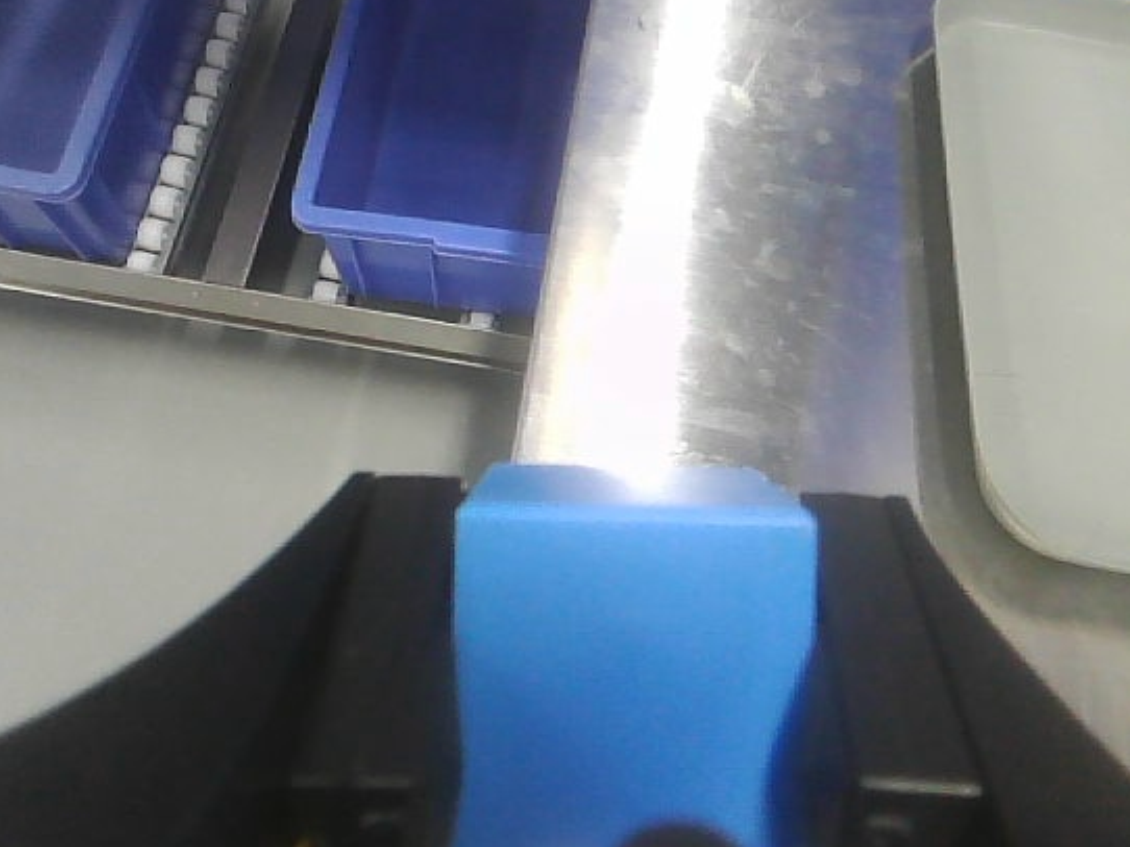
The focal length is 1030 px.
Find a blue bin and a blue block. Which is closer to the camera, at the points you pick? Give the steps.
Blue bin: at (428, 176), depth ~ 100.1 cm
Blue block: at (636, 622), depth ~ 9.3 cm
Compare the depths: 9.3 < 100.1
Answer: blue block
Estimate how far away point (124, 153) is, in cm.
88.0
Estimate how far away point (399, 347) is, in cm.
99.9
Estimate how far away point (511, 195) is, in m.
1.003
